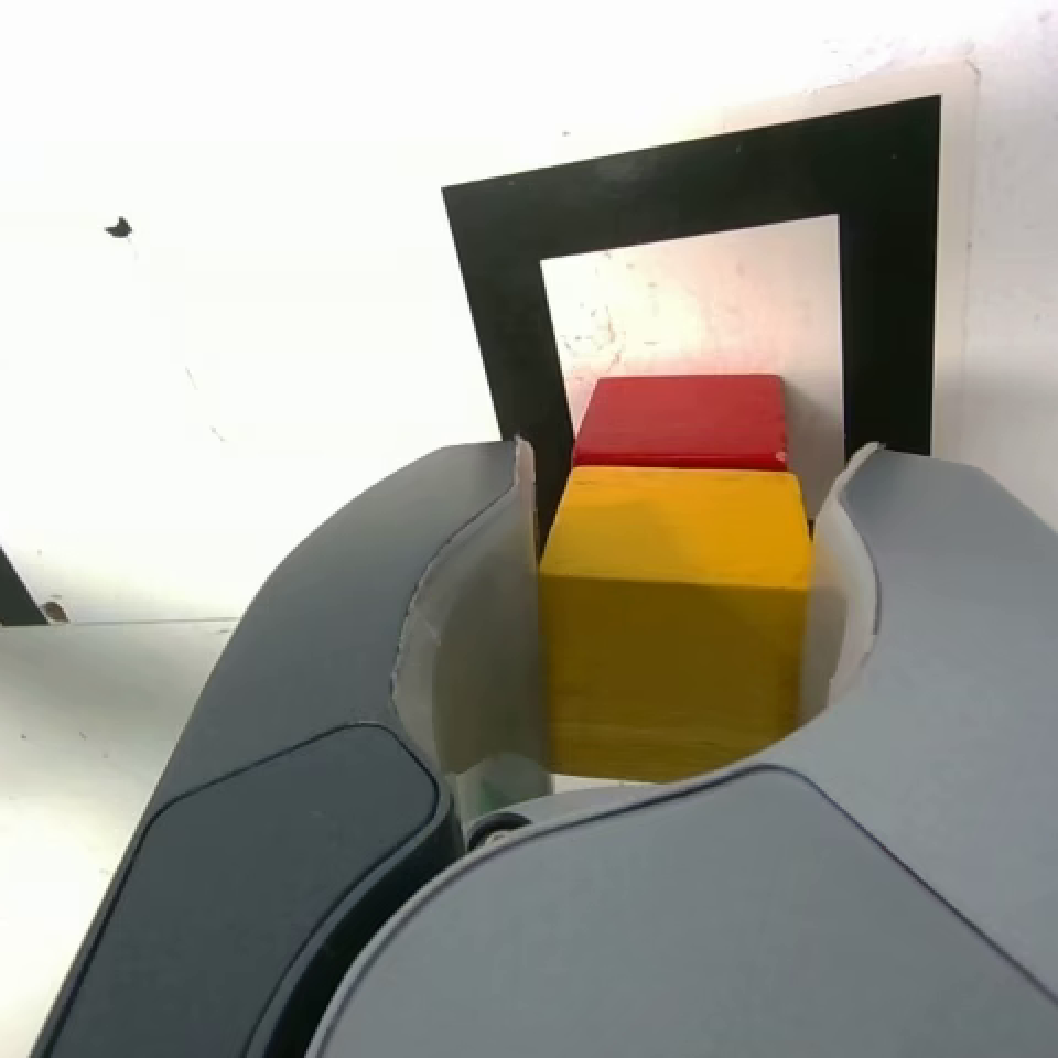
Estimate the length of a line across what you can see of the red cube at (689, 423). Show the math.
Physical size ≈ 3.9 cm
Opposite edges: (583, 423), (783, 423)
Size in the image = 783 − 583 = 200 px
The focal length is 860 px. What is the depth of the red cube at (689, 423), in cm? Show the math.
Distance from the camera = focal length × physical size ÷ size in the image = 860 × 3.9 ÷ 200 = 16.8 cm
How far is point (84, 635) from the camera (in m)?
0.28
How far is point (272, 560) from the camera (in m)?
0.25
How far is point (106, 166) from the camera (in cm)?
19.4
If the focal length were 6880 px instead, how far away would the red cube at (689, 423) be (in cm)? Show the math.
Distance from the camera = focal length × physical size ÷ size in the image = 6880 × 3.9 ÷ 200 = 134.2 cm
